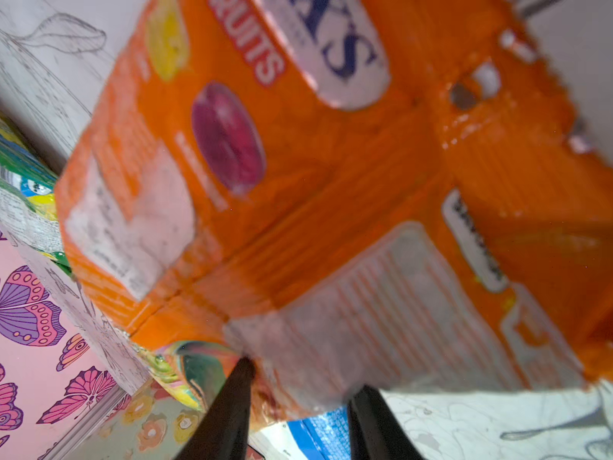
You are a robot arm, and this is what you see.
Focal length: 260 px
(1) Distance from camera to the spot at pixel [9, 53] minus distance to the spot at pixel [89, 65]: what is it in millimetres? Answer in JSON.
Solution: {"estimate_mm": 25}
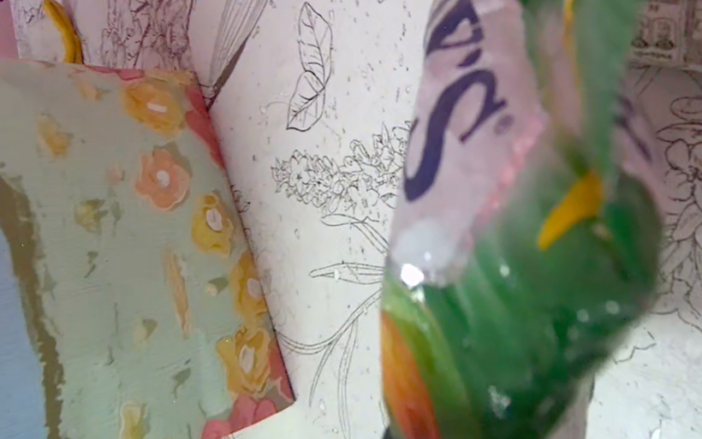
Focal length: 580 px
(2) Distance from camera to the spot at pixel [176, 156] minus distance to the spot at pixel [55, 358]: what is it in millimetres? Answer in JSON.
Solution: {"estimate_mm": 71}
